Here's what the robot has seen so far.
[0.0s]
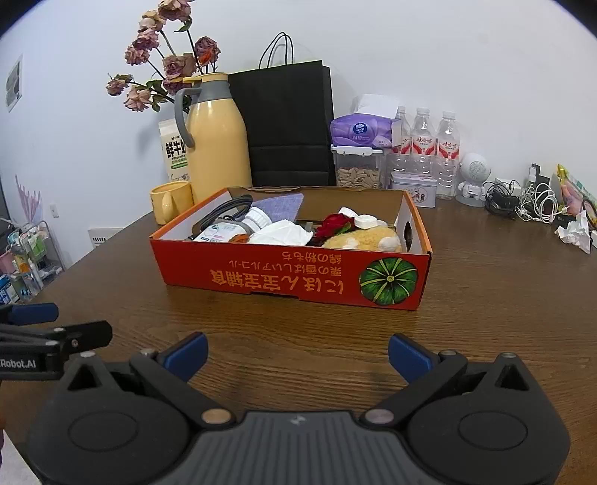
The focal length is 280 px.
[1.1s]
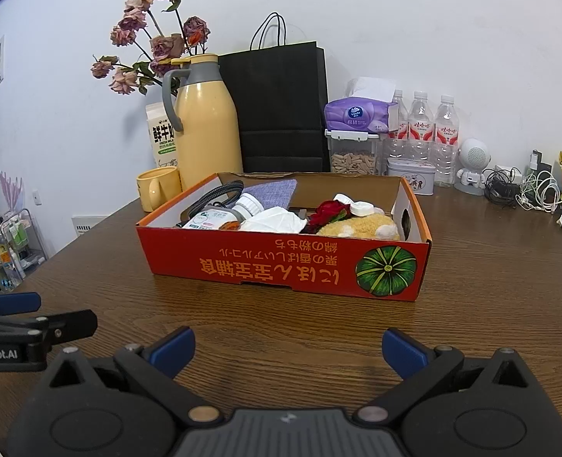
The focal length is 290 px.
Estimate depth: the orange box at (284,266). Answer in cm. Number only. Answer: 28.8
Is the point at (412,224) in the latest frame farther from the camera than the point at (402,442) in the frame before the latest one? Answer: Yep.
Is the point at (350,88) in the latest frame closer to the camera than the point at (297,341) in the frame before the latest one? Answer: Nope.
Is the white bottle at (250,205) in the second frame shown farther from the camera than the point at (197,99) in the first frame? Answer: Nope.
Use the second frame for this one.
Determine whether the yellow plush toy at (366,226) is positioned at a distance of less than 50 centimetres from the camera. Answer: Yep.
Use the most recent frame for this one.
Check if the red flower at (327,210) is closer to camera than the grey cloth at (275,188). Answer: Yep.
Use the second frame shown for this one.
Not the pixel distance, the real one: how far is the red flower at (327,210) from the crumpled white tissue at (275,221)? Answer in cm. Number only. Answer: 6.4
